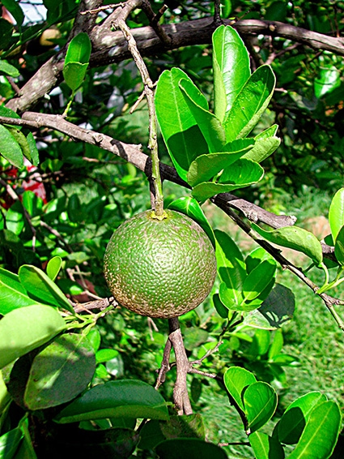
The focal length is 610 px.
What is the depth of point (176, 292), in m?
0.378
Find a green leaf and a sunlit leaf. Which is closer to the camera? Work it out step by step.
Green leaf: pixel (116, 403), depth ≈ 33.8 cm
Sunlit leaf: pixel (177, 122), depth ≈ 38.5 cm
Depths: 33.8 < 38.5
Closer to the camera: green leaf
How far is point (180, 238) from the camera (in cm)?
37.8
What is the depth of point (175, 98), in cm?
37.9
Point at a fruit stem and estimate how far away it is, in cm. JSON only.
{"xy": [150, 117], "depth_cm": 33.4}
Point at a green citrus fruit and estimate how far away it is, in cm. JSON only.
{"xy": [160, 264], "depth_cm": 37.5}
